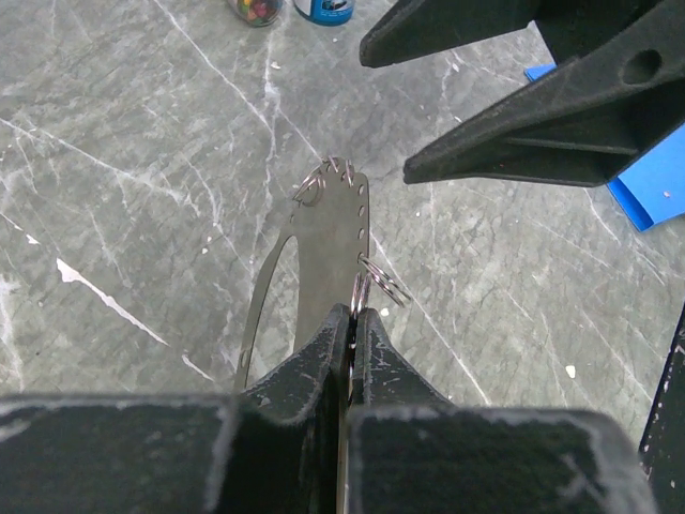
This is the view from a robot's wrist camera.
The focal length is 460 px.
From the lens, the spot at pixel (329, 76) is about 46.1 cm away.
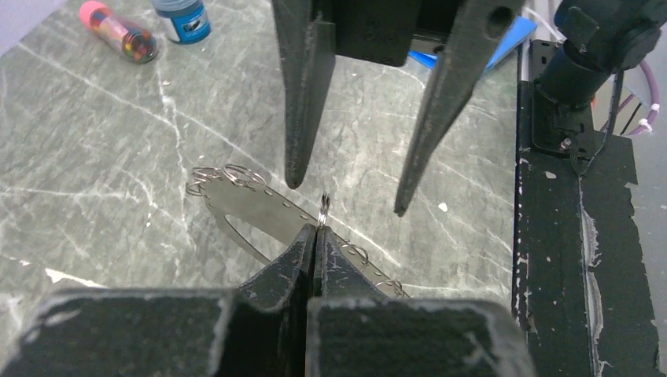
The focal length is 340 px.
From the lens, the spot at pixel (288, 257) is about 10.3 cm away.
